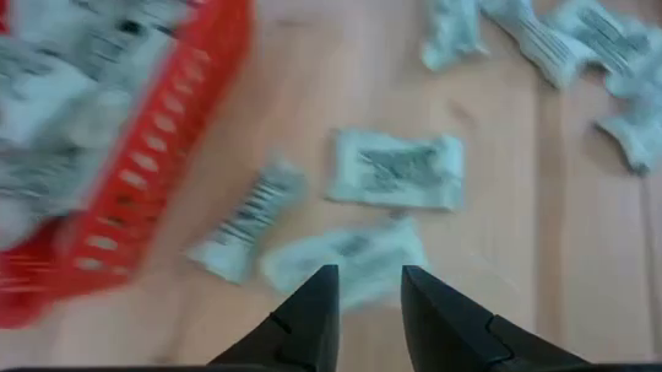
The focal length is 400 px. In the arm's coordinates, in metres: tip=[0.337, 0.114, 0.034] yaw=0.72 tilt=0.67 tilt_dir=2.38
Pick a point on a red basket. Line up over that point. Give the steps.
Red basket: at (6, 284)
Spot straight below the gripper: (376, 304)
Gap right in the picture ≈ -0.105 m
Gap up in the picture ≈ 0.000 m
Picture right, in the arm's axes = (cos(yaw), sin(yaw)) = (cos(0.72), sin(0.72)) = (0.752, 0.659)
Picture up, in the arm's axes = (-sin(yaw), cos(yaw)) = (-0.659, 0.752)
Move = gap right × picture right + gap up × picture up = -0.105 × (0.752, 0.659) + 0.000 × (-0.659, 0.752) = (-0.079, -0.069) m
New position = tip + move = (0.337, 0.114) + (-0.079, -0.069) = (0.258, 0.045) m
Length of the move = √((-0.079)² + (-0.069)²) = 0.105 m
Lined up before the move (within 0.02 m)? 0.105 ≥ 0.02, so no
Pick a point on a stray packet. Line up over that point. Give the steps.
Stray packet: at (399, 172)
Spot straight below the gripper: (376, 304)
Gap right in the picture ≈ 0.010 m
Gap up in the picture ≈ 0.052 m
Picture right, in the arm's axes = (cos(yaw), sin(yaw)) = (cos(0.72), sin(0.72)) = (0.752, 0.659)
Picture up, in the arm's axes = (-sin(yaw), cos(yaw)) = (-0.659, 0.752)
Move = gap right × picture right + gap up × picture up = 0.010 × (0.752, 0.659) + 0.052 × (-0.659, 0.752) = (-0.027, 0.046) m
New position = tip + move = (0.337, 0.114) + (-0.027, 0.046) = (0.310, 0.160) m
Length of the move = √((-0.027)² + 0.046²) = 0.053 m
Lined up before the move (within 0.02 m)? 0.053 ≥ 0.02, so no
